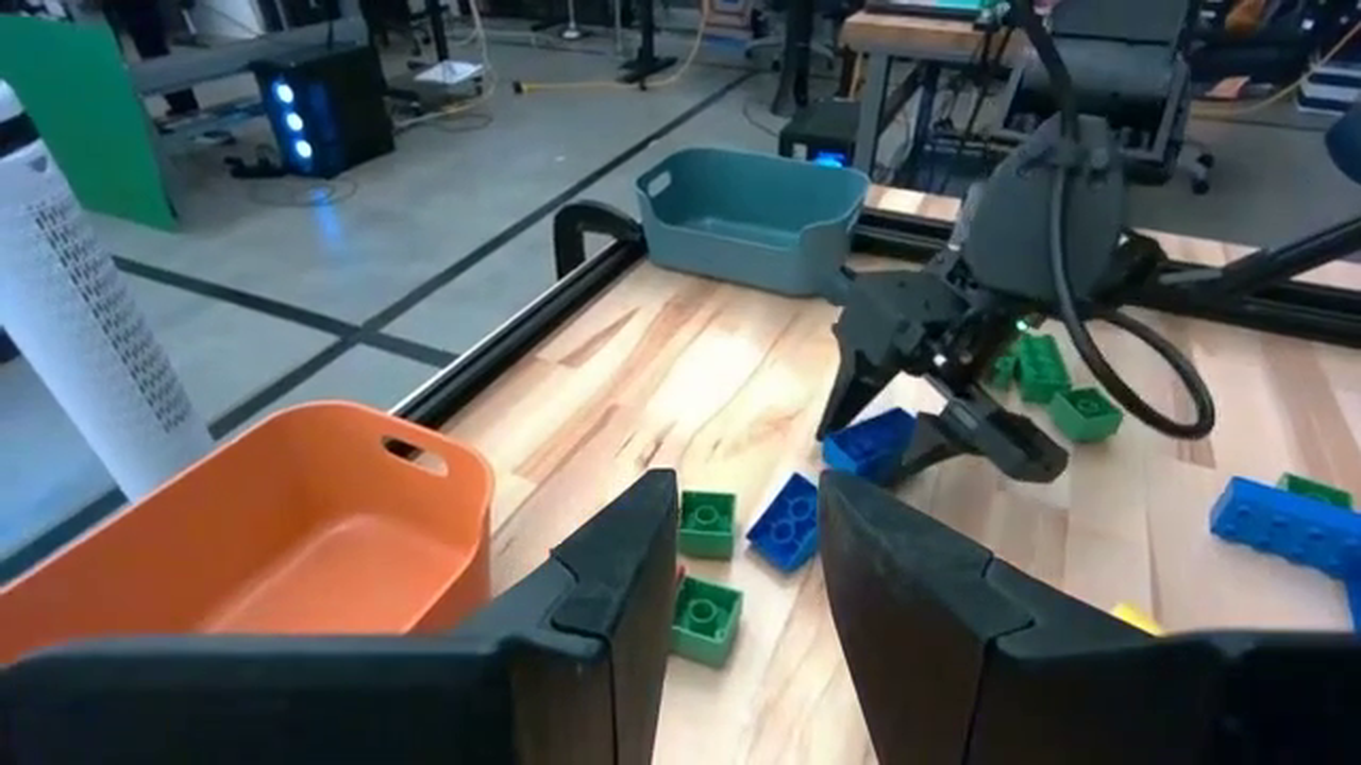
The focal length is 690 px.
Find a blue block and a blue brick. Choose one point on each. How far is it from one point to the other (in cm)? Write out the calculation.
Blue block: at (862, 449), depth ≈ 42.0 cm
Blue brick: at (1291, 528), depth ≈ 38.3 cm
Gap in the image plane ≈ 23.7 cm
Depth gap = 42.0 - 38.3 = 3.7 cm
Distance = √(gap in the image plane² + depth gap²) = √(23.7² + 3.7²) = 24.0 cm
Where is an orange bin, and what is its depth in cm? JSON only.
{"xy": [313, 534], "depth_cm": 39.5}
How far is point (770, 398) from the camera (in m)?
0.515
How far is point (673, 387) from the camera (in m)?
0.524
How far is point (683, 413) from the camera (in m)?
0.500
